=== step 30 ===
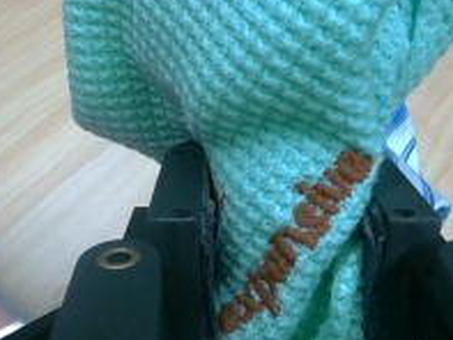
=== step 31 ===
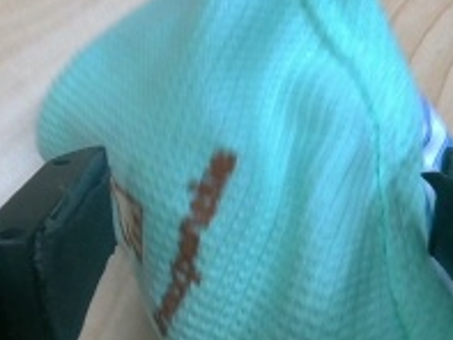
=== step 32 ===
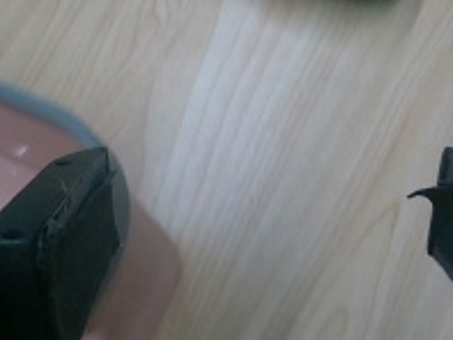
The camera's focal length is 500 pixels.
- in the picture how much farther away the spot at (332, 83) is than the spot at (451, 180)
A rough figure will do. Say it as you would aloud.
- Fourteen centimetres
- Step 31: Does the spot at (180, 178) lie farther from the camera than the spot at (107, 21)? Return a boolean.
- False
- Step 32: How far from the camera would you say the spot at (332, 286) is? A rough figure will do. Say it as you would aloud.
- Twenty centimetres
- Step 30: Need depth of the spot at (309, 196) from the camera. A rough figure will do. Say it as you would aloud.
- Eight centimetres
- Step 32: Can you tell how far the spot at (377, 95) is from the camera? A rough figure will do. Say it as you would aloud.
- Twenty-three centimetres
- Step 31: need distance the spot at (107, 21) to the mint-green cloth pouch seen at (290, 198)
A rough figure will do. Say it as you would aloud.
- Ten centimetres
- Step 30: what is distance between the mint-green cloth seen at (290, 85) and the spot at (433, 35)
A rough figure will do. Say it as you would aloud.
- Three centimetres
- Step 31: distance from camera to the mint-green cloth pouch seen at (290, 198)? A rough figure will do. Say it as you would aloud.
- Ten centimetres
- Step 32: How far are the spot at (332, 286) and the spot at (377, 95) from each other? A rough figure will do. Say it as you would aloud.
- Nine centimetres
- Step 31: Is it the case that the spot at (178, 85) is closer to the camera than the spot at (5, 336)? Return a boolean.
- False
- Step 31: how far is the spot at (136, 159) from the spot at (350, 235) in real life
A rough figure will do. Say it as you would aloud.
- Four centimetres
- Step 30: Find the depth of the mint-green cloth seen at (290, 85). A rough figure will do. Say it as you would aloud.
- Eight centimetres
